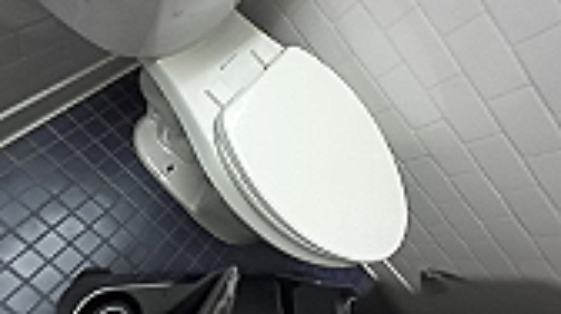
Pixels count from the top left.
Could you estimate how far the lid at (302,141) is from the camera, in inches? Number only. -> 20.3
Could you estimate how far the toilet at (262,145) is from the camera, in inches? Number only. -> 18.4
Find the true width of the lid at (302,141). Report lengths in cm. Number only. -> 39.4
